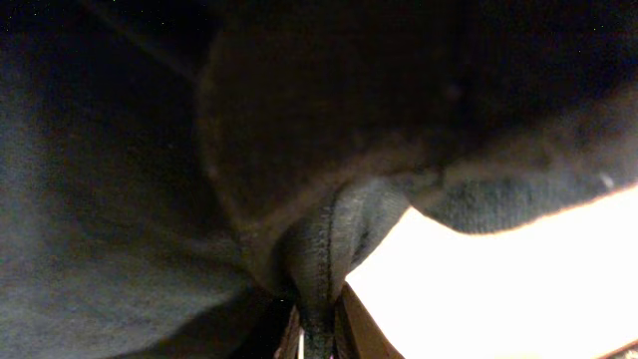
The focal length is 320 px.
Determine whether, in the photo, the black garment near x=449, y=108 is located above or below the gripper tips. above
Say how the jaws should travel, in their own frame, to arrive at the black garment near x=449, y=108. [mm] 56 to the right, then 41 up, then 65 forward
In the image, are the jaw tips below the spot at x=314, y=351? no
